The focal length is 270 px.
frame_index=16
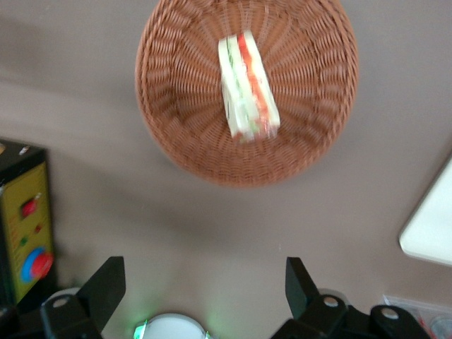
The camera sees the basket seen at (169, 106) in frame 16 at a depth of 419 mm.
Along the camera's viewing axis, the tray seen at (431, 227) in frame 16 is 503 mm out.
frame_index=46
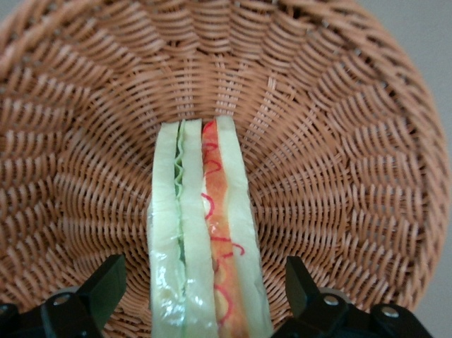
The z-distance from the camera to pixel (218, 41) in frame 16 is 383 mm.
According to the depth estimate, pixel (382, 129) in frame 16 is 436 mm from the camera.
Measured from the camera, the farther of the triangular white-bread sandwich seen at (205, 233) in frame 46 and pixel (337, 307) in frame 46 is the triangular white-bread sandwich seen at (205, 233) in frame 46.
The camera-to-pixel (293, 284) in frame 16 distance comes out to 128 mm.
